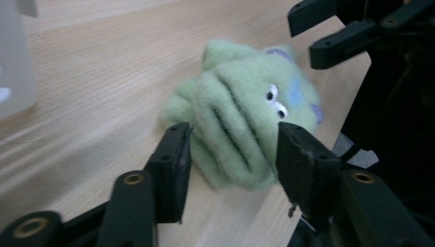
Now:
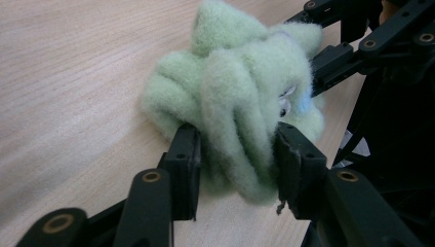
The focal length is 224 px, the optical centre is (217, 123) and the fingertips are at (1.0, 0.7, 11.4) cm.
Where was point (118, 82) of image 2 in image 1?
[143, 95]
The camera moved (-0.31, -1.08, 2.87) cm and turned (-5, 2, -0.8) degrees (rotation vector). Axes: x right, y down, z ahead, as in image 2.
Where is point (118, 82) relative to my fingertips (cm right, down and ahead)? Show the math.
In image 1: (143, 95)
Lens distortion: small
Without the rotation = (143, 95) rotated by (5, -2, 0.8) degrees = (134, 73)
Shift in x = 134 - 118 = 16 px
Pixels from centre = 134 - 217 = -83 px
Depth = (focal length * move right - pixels from centre * move ahead) / shift = (224 * (-0.31) - (-83) * 2.87) / 16 = (-69.44 - (-238.21)) / 16 = 168.77 / 16 = 10.5 cm
Right of the camera = (x - centre x) * depth / focal length = (118 - 217) * 10.5 / 224 = -4.6 cm
Down from the camera = (y - centre y) * depth / focal length = (82 - 123) * 10.5 / 224 = -1.9 cm
Offset = (right, down, depth) - fingertips = (-4.6, -1.9, 10.5) - (1.0, 0.7, 11.4) = (-5.6, -2.6, -0.9) cm
Would the fingertips close on that exact spot? no
